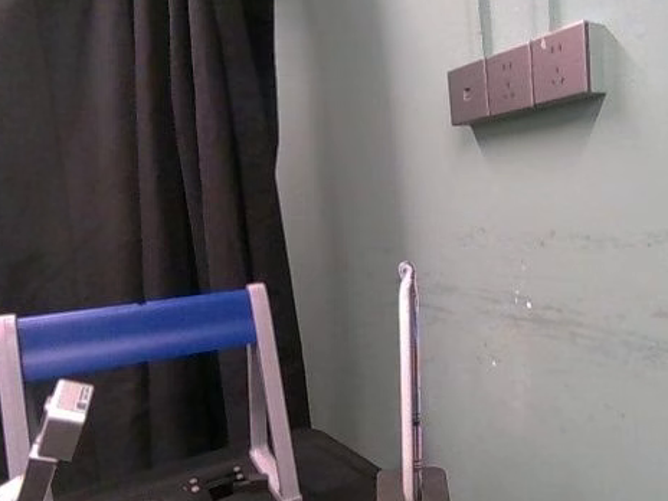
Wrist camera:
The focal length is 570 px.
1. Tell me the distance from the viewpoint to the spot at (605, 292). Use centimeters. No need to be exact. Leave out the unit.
73
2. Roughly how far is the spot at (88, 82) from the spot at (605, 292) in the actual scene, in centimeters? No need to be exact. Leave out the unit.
111
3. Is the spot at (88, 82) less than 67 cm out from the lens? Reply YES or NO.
NO
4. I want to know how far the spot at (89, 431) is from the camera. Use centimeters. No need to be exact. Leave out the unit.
122
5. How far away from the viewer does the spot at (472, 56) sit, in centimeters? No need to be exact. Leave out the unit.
90
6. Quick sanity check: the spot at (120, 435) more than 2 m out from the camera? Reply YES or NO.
NO
